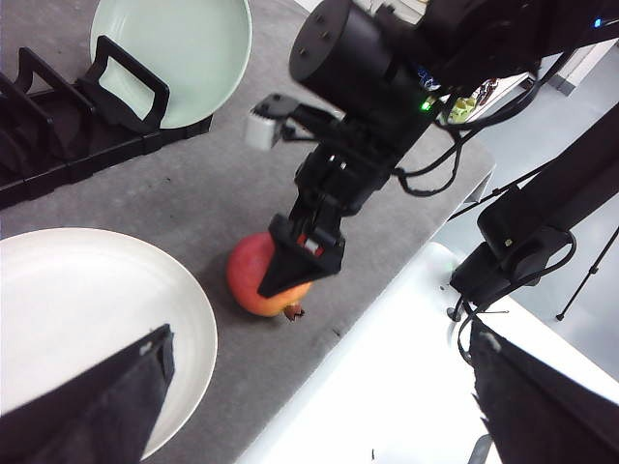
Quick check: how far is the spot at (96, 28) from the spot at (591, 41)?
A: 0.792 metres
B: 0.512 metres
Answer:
B
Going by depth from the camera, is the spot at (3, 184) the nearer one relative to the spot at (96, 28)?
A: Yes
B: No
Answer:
A
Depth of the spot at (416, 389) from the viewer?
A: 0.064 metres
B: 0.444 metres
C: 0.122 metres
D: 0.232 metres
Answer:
B
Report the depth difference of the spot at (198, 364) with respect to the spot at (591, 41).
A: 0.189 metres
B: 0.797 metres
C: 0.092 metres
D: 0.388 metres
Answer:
C
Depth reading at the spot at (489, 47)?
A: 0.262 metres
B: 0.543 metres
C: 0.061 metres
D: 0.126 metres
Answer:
A
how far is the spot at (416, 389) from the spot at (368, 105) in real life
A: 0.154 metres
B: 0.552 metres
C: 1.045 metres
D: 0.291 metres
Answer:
D
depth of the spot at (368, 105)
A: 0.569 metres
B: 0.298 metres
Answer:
B
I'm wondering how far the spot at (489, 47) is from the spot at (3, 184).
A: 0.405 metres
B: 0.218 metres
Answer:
A
